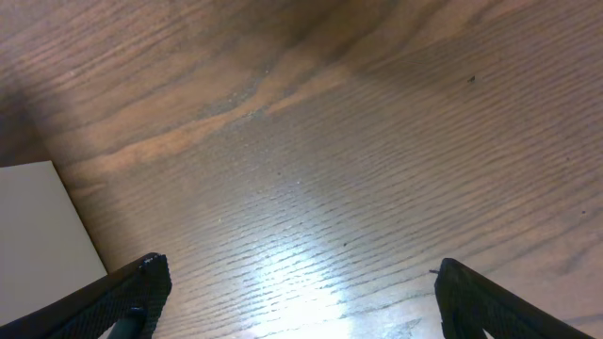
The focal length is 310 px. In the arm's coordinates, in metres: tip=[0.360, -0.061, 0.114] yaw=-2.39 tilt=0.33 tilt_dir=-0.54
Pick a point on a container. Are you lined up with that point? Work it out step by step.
Container: at (42, 231)
Where the gripper would land: (315, 197)
Gap right in the image ≈ -0.186 m
Gap up in the image ≈ -0.023 m
Image right, in the arm's axes = (cos(yaw), sin(yaw)) = (cos(-2.39), sin(-2.39)) = (-0.731, -0.683)
Image up, in the arm's axes = (-sin(yaw), cos(yaw)) = (0.683, -0.731)
Move = gap right · image right + gap up · image up = -0.186 · (-0.731, -0.683) + (-0.023) · (0.683, -0.731) = (0.120, 0.144) m
New position = tip + move = (0.360, -0.061) + (0.120, 0.144) = (0.480, 0.083) m
Distance to move = √(0.120² + 0.144²) = 0.187 m
Lined up (within 0.02 m)? 0.187 ≥ 0.02, so no
